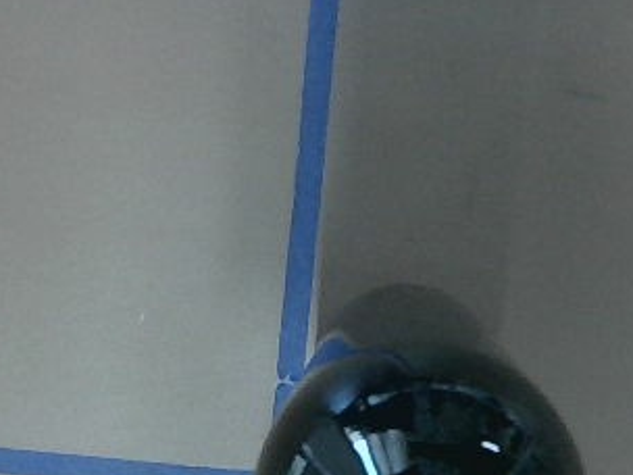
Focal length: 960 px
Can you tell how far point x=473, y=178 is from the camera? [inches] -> 13.6 inches
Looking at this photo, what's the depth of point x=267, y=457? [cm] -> 21.0 centimeters
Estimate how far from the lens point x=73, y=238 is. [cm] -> 34.9 centimeters
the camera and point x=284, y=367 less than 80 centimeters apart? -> yes
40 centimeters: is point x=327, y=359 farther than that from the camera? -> no
